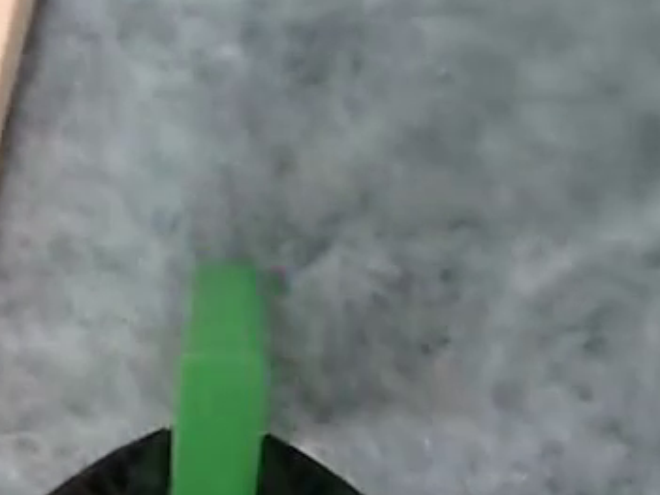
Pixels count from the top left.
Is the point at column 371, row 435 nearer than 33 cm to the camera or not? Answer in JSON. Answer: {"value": true}
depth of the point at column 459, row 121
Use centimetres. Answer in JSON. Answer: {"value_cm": 11.9}
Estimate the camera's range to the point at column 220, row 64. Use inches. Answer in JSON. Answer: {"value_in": 4.5}
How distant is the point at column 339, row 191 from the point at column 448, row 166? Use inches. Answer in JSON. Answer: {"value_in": 0.6}
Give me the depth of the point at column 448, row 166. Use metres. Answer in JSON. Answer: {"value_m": 0.120}
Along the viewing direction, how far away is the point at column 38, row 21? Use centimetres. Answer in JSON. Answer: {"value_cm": 11.1}
